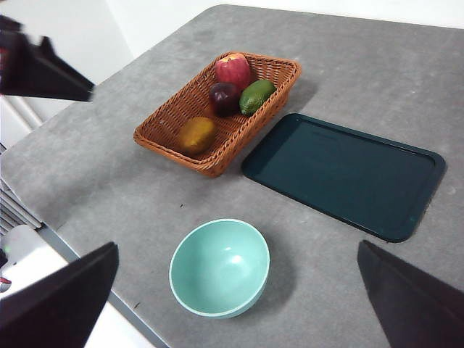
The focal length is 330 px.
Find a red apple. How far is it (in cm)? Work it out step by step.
Pixel: (233, 68)
Edge pixels: (215, 71), (249, 71)
Span in the image = 249 - 215 = 34 px
Actual span ~ 6.6 cm
Distance from the camera = focal length * actual span / span in the image = 330 * 6.6 / 34 = 64.1 cm
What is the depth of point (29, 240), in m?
0.538
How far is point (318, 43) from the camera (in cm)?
74.3
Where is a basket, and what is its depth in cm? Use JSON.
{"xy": [156, 133], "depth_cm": 59.4}
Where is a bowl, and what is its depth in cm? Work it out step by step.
Pixel: (220, 262)
Edge pixels: (170, 268), (268, 268)
Span in the image = 268 - 170 = 98 px
Actual span ~ 11.6 cm
Distance from the camera = focal length * actual span / span in the image = 330 * 11.6 / 98 = 39.1 cm
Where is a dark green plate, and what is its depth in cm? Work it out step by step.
Pixel: (374, 183)
Edge pixels: (268, 133), (427, 204)
Span in the image = sqrt((427 - 268)**2 + (204 - 133)**2) = 174 px
Actual span ~ 26.7 cm
Distance from the camera = focal length * actual span / span in the image = 330 * 26.7 / 174 = 50.6 cm
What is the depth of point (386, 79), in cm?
61.0
